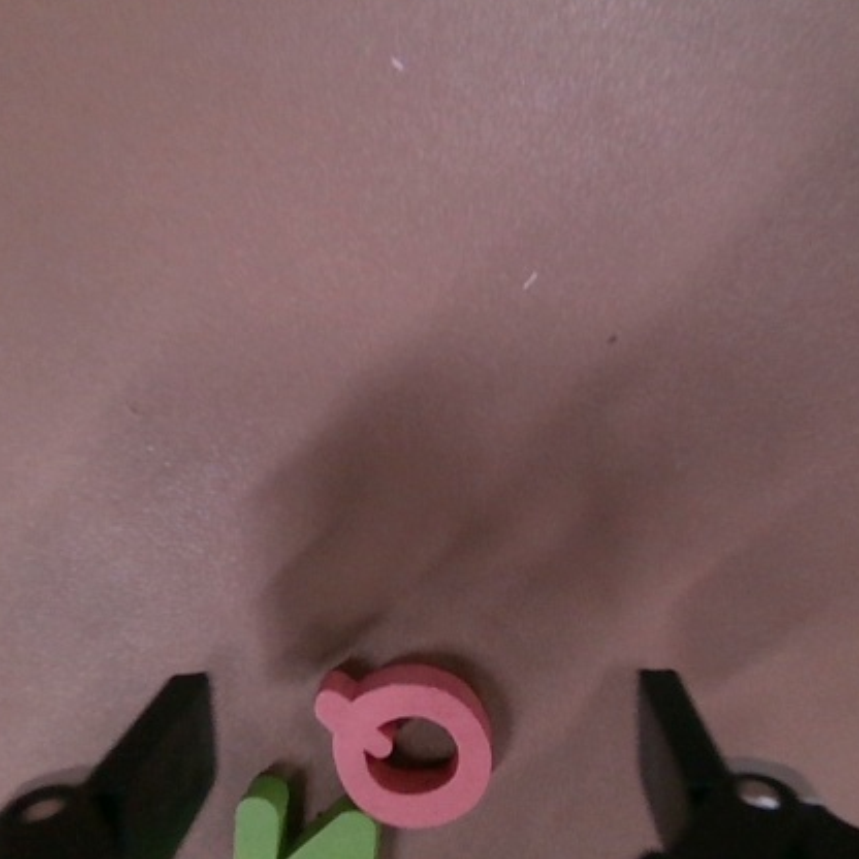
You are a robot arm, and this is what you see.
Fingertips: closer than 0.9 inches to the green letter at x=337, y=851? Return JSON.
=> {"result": false}
